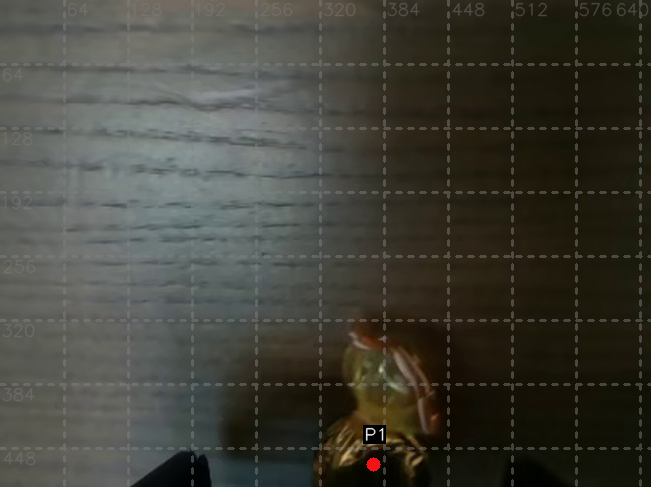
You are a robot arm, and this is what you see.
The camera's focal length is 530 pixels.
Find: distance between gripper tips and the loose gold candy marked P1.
0.5 centimetres
